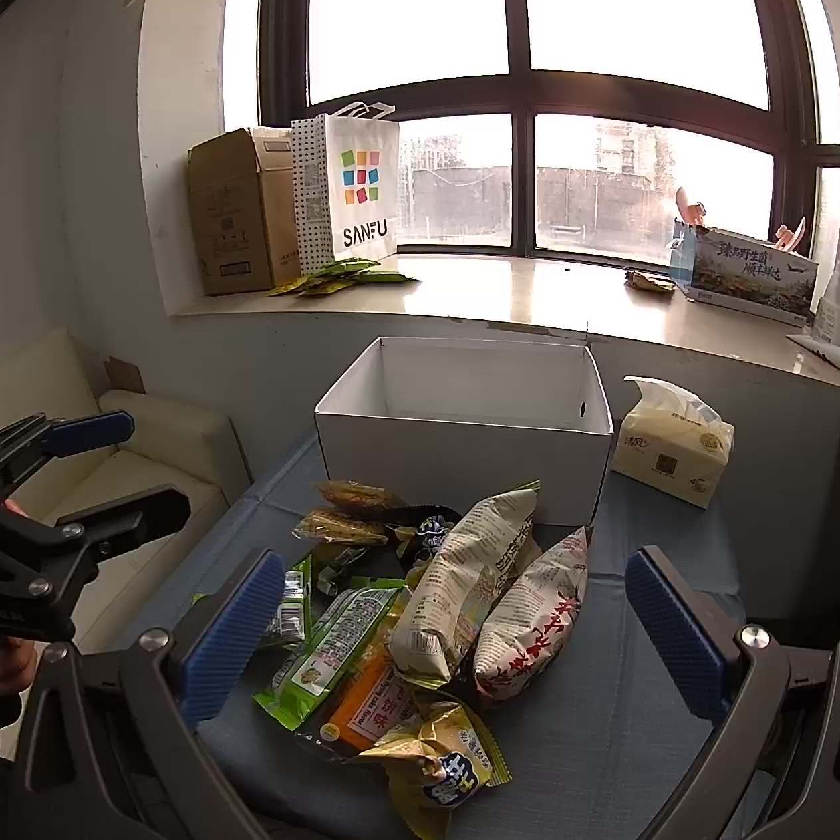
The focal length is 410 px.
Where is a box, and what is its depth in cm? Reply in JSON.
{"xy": [516, 391], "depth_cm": 56.0}
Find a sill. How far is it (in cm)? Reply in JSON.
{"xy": [530, 295], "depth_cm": 68.2}
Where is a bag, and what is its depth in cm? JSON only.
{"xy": [345, 156], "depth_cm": 77.7}
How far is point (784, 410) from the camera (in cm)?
47.6
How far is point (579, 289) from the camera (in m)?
0.733
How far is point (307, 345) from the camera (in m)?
0.698
